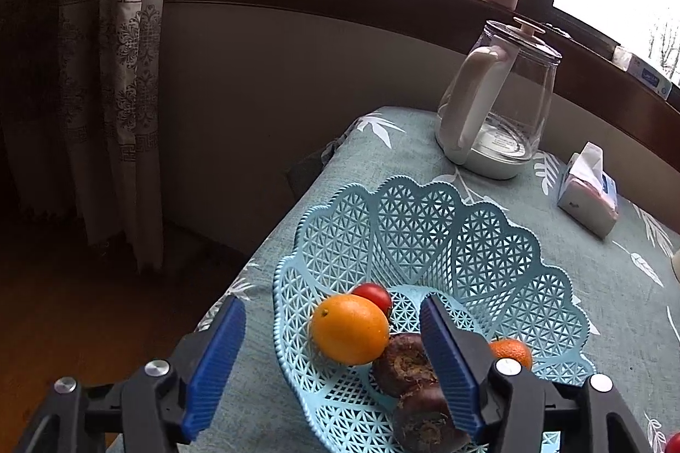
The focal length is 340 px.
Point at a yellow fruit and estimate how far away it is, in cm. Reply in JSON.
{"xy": [349, 328], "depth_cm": 16.0}
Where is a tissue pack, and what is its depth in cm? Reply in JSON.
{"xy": [587, 192], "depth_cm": 35.3}
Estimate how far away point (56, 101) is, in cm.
76.0
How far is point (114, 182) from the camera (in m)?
0.849
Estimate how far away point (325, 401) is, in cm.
14.5
